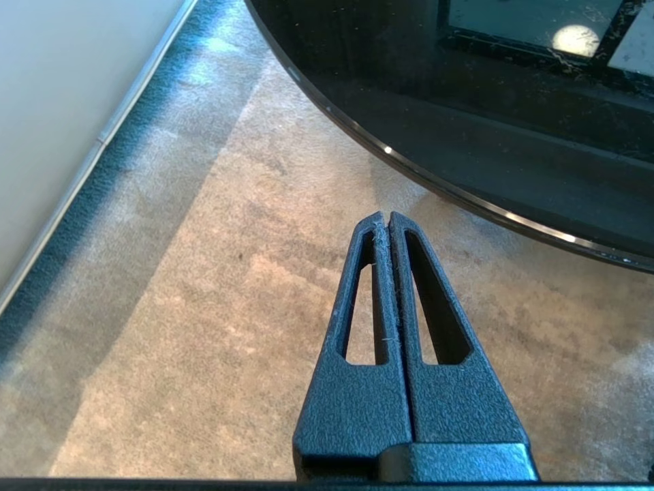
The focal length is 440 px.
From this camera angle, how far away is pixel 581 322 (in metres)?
0.655

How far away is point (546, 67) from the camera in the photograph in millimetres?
307

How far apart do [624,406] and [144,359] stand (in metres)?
0.759

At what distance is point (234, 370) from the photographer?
0.705 meters

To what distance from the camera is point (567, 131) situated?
0.940ft

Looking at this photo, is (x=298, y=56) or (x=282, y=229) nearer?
(x=298, y=56)

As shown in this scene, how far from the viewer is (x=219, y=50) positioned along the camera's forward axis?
0.950m

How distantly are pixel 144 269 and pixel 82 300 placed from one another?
0.404 ft

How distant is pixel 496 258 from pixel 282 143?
44.7cm

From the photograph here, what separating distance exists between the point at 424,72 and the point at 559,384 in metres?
0.545

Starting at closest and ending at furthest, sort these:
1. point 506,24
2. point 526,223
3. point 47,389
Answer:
point 526,223 → point 506,24 → point 47,389

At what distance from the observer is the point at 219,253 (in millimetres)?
789

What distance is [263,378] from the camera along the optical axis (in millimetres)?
693

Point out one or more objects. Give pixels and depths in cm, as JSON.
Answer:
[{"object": "carpet", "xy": [219, 307], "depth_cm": 75.1}]

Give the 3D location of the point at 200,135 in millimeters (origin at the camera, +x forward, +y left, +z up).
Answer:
(884, 252, 221)

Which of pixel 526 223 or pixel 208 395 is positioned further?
pixel 208 395

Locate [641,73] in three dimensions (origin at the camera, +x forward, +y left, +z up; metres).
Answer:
(0.292, -0.222, 0.121)

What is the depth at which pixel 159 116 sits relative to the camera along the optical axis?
0.921 m
